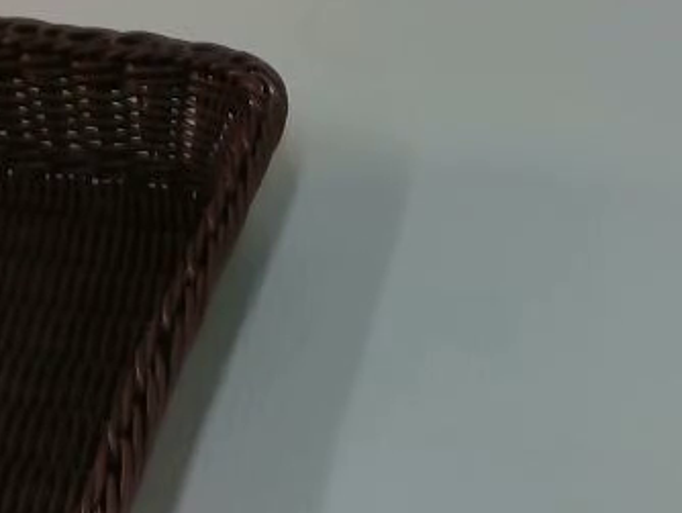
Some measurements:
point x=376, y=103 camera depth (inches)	24.1
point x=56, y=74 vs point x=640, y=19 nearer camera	point x=56, y=74
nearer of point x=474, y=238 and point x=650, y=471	point x=650, y=471
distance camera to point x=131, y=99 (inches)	21.4
